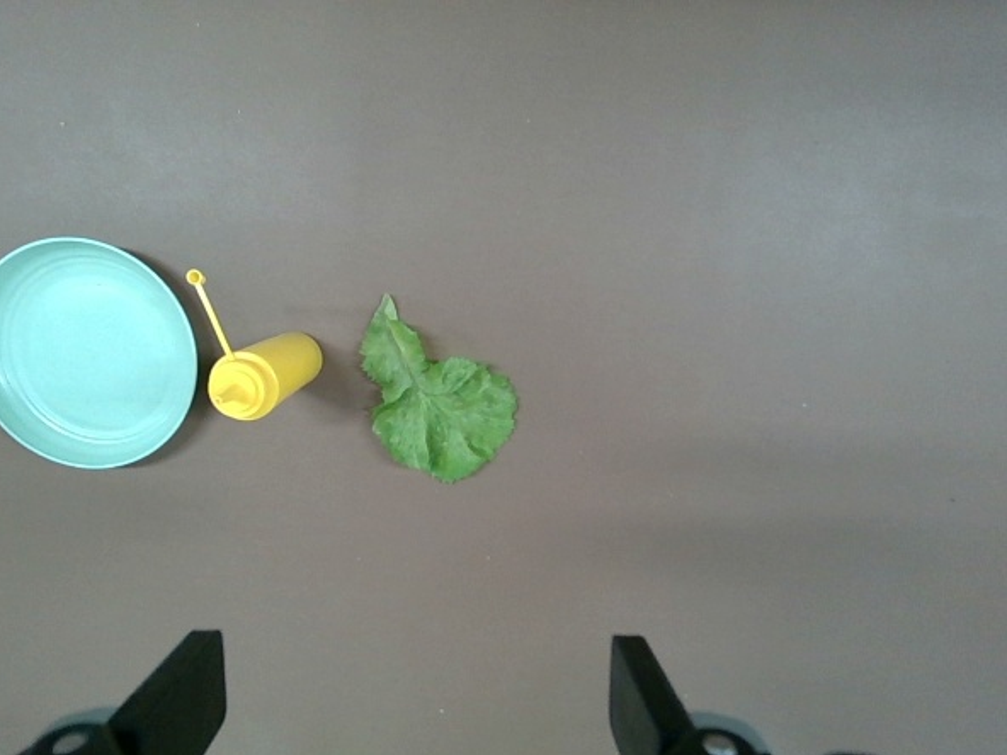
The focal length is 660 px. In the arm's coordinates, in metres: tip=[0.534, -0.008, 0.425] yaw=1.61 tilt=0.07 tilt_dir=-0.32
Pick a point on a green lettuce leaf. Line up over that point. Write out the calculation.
Green lettuce leaf: pixel (446, 415)
Where the gripper would land: (461, 395)
Offset right in the picture ≈ -0.014 m
Offset up in the picture ≈ -0.017 m
Picture right, in the arm's axes = (cos(yaw), sin(yaw)) = (cos(1.61), sin(1.61)) = (-0.039, 0.999)
Picture up, in the arm's axes = (-sin(yaw), cos(yaw)) = (-0.999, -0.039)
Move = offset right × picture right + offset up × picture up = -0.014 × (-0.039, 0.999) + (-0.017) × (-0.999, -0.039) = (0.018, -0.013) m
Goal = tip + move = (0.534, -0.008) + (0.018, -0.013) = (0.552, -0.021) m
Length of the move = √(0.018² + (-0.013)²) = 0.022 m
Already lined up (within 0.02 m)? 0.022 ≥ 0.02, so no
